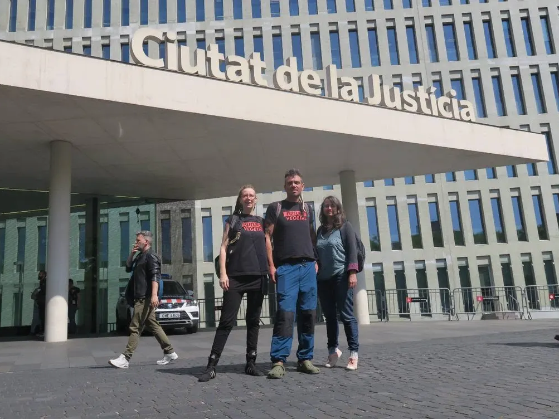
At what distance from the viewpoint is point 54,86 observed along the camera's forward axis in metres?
9.90

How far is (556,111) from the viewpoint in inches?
1422

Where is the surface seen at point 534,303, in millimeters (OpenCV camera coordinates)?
(10714, 3951, 22531)

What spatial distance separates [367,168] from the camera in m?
16.5

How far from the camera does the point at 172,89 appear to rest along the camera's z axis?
10894 millimetres

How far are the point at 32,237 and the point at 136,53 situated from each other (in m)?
7.91

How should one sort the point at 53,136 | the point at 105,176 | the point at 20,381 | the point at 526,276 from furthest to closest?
1. the point at 526,276
2. the point at 105,176
3. the point at 53,136
4. the point at 20,381

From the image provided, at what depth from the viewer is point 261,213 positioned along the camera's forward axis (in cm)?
3512

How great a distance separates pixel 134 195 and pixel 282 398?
49.6 feet

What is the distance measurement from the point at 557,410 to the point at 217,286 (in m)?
32.8

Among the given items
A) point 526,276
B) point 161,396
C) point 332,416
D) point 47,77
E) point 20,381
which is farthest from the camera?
point 526,276

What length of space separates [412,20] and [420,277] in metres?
17.7

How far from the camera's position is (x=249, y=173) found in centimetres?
1628

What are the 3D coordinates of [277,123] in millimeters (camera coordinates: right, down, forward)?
(-50, -1901, 11867)

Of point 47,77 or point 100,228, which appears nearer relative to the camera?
point 47,77

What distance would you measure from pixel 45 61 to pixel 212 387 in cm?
779

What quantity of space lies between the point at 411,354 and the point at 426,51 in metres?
33.5

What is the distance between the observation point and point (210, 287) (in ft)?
117

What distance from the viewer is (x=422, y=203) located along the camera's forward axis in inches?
1431

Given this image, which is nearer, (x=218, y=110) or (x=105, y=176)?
(x=218, y=110)

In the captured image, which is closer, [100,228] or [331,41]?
[100,228]

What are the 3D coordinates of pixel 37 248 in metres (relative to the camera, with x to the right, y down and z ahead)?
(-7.31, 1.18, 16.05)

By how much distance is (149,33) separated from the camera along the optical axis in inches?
469
